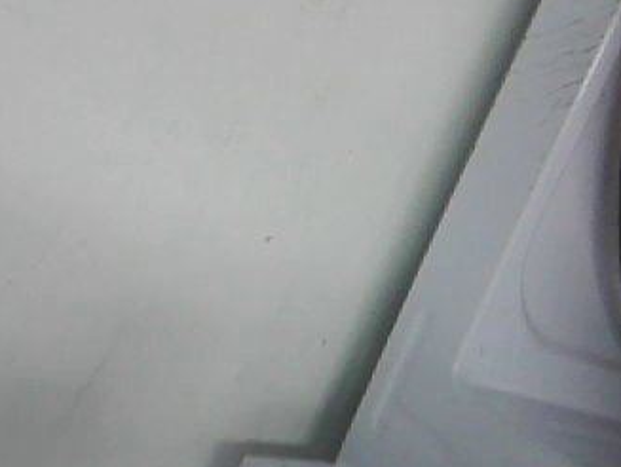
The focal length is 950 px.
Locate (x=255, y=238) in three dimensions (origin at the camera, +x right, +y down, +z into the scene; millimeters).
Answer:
(-16, 1, 267)

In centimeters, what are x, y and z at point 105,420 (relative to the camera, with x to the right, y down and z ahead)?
(-5.7, 5.2, 26.2)

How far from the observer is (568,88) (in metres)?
0.260

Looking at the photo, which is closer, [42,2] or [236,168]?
[42,2]

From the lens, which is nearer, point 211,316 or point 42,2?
point 42,2

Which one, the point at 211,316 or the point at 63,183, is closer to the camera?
the point at 63,183

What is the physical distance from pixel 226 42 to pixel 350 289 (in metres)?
0.088

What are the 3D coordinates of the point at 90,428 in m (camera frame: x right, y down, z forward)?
(-0.061, 0.054, 0.260)

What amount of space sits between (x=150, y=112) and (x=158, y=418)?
9.0cm

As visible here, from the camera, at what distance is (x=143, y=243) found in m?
0.248

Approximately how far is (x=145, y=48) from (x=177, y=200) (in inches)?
1.60

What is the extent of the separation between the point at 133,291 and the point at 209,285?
23 millimetres

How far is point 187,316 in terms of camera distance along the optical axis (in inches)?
10.38

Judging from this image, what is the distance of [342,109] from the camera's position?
0.268m

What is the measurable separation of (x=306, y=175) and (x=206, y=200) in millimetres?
32

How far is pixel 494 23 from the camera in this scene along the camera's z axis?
29.1 centimetres

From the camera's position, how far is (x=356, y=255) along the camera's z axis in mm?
289

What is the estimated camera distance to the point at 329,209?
0.908ft

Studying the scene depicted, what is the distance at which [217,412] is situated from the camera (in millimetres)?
281

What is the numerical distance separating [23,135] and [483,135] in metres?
0.127

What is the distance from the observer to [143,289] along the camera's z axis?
253 mm
